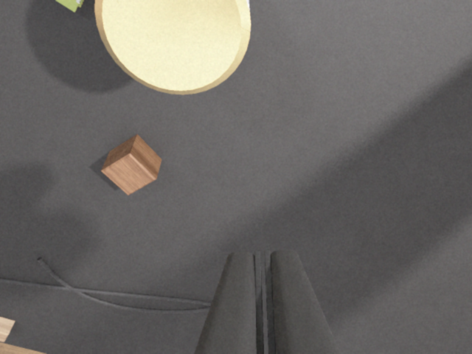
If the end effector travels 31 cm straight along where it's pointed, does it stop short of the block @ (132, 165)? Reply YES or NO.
NO.
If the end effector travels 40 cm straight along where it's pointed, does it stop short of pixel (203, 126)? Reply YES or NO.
NO.
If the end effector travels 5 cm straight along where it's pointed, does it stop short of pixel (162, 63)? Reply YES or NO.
YES.
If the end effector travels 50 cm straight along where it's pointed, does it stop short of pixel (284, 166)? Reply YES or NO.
NO.
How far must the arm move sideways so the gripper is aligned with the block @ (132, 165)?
Left: 10.0 cm.
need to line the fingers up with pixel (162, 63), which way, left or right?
Left.
